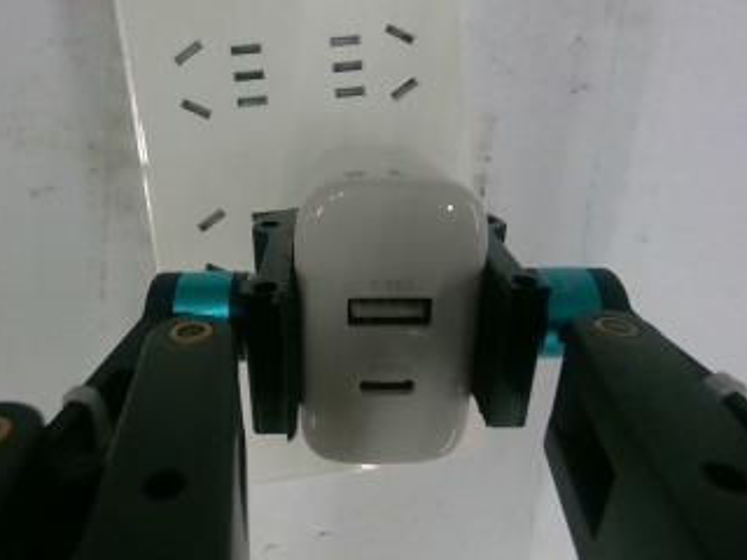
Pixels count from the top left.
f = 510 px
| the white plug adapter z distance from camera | 87 millimetres |
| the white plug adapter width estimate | 31 millimetres |
